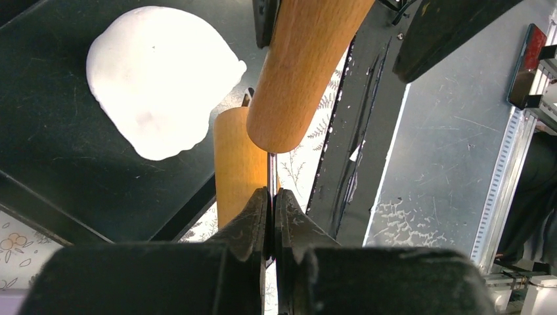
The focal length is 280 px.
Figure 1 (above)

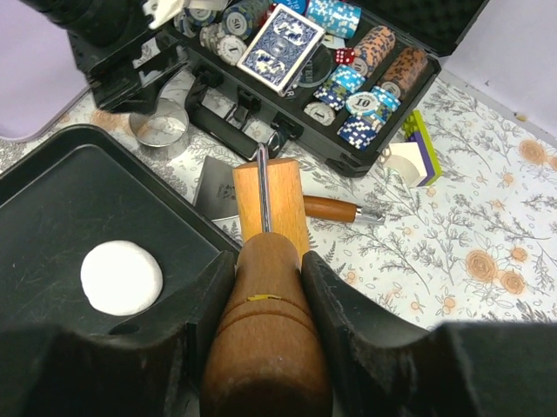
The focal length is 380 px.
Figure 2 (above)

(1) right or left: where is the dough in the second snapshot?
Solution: Left.
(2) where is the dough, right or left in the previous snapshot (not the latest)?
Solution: Left.
